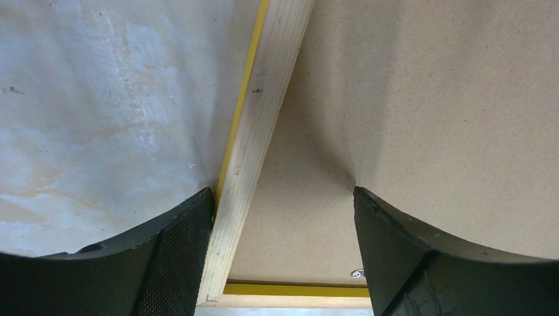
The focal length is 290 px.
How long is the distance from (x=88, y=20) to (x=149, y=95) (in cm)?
3.2

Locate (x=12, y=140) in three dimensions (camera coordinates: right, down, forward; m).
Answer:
(-0.117, -0.008, 0.121)

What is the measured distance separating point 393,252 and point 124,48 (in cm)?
12.3

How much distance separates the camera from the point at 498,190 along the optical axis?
18.0cm

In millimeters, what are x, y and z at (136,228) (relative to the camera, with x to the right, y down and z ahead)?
(-49, 23, 94)

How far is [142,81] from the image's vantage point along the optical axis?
11.6cm

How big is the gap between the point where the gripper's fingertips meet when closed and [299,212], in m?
0.02

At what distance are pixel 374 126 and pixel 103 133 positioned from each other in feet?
0.42

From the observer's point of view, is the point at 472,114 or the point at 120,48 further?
the point at 472,114

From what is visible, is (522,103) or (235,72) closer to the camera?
(235,72)

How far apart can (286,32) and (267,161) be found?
0.208 feet

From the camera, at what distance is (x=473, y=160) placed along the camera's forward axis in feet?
0.54

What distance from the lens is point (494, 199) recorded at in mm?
184

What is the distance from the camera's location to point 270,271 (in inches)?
7.57

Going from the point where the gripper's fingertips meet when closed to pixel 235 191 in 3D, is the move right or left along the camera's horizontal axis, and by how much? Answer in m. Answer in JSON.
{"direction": "left", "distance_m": 0.025}

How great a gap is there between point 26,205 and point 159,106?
89 millimetres

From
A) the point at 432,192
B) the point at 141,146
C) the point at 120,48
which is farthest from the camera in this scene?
the point at 432,192

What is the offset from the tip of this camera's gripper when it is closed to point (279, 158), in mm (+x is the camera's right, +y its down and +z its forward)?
(-3, -19, -2)

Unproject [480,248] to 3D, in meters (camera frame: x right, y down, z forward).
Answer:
(0.050, 0.023, 0.072)

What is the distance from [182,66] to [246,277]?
14.1cm

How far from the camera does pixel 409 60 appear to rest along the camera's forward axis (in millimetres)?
127

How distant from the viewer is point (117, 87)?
0.12 metres

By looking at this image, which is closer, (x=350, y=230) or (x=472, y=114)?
(x=472, y=114)

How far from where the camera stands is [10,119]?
11.6 centimetres

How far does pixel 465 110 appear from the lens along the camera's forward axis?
14.4 centimetres

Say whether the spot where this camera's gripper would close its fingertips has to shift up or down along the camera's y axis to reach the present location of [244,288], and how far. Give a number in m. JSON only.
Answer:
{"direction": "down", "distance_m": 0.068}

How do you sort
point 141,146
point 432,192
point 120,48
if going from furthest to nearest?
point 432,192, point 141,146, point 120,48
